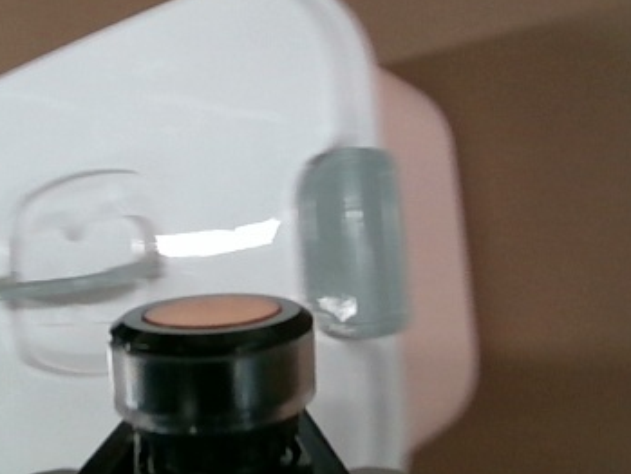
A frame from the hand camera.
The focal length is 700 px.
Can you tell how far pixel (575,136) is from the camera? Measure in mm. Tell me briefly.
The depth of pixel (575,136) is 356 mm.
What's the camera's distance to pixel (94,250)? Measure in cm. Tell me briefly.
Measured from the camera, pixel (94,250) is 33.1 cm away.
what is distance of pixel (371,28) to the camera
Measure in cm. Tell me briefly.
From the viewpoint of this photo, pixel (371,28) is 42.2 cm away.
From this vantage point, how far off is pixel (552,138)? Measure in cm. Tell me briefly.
Relative to the camera, pixel (552,138) sits at a depth of 36.2 cm.
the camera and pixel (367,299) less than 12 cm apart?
nope
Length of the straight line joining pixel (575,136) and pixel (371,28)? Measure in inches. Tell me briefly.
Pixel (575,136) and pixel (371,28) are 5.5 in apart.
